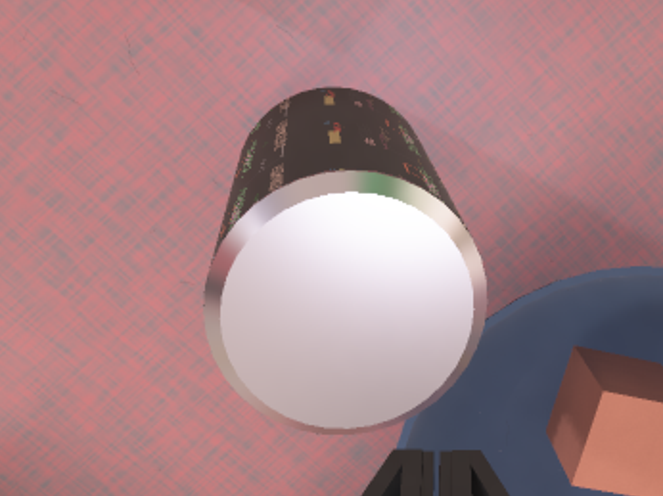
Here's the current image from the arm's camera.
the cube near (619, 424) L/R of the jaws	Right.
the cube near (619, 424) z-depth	12.9 in.
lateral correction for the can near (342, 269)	Left.
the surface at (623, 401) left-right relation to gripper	Right.
